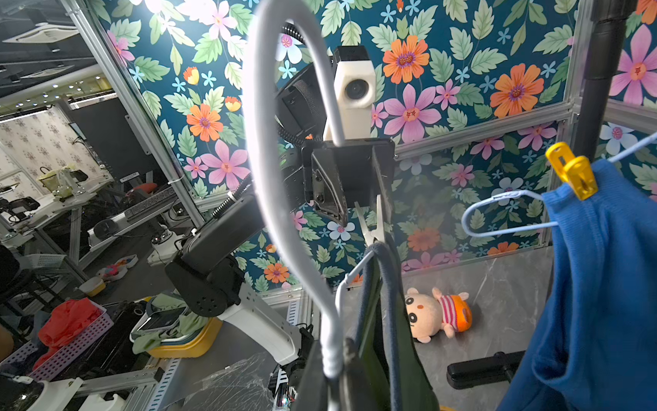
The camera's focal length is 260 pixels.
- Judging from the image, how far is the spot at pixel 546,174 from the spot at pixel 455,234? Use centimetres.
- About 27.8 cm.
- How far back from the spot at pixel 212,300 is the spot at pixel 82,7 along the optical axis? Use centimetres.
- Depth difference is 8.7 cm.
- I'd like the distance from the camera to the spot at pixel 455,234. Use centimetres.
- Estimated at 81.9 cm.
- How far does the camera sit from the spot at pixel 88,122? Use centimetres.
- It's roughly 69.1 cm from the lens.
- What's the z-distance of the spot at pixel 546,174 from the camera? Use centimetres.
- 71.7 cm.
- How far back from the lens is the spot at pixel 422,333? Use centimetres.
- Somewhere near 61.2 cm.
